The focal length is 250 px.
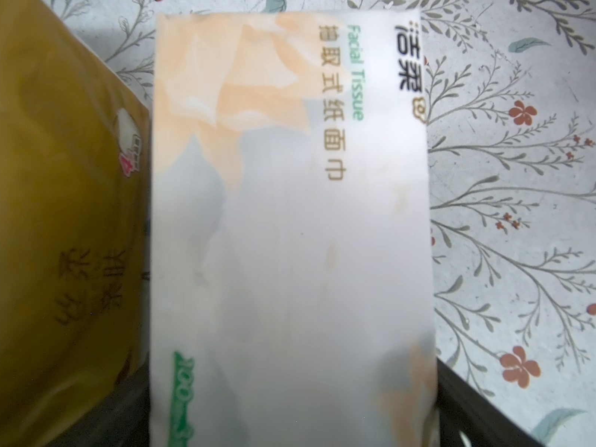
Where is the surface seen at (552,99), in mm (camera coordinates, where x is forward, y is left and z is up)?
(132, -136, 62)

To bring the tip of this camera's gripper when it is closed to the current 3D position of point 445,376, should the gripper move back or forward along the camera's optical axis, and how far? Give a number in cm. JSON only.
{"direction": "back", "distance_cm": 2.1}

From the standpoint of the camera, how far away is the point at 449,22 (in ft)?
0.448

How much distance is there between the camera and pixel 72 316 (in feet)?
0.265

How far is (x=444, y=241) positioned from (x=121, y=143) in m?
0.151

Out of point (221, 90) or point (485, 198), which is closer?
point (221, 90)

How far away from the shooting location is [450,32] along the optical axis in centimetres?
13.6

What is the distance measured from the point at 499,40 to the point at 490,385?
6.61 inches

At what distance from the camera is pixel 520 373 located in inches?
4.66

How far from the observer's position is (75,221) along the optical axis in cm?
8.1

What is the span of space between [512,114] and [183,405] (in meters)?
0.185

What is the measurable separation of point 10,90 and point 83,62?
0.029 metres

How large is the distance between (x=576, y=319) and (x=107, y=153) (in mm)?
218

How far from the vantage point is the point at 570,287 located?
12.2 cm

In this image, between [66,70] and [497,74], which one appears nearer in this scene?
[66,70]

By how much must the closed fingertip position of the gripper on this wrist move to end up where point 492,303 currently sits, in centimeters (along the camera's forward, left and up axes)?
(2.6, -9.4, 1.3)

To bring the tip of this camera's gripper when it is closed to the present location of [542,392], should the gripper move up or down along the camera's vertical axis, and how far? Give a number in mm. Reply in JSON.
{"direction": "down", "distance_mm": 25}

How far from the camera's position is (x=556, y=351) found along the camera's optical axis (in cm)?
11.9

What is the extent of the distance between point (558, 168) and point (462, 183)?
51 mm

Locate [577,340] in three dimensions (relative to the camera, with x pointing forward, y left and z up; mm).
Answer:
(120, -134, -52)

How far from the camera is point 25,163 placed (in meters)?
0.066

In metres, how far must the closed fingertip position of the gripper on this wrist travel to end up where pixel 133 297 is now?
0.078

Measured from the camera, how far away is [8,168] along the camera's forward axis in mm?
62

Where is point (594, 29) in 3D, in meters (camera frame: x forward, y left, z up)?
(0.137, -0.164, 0.100)
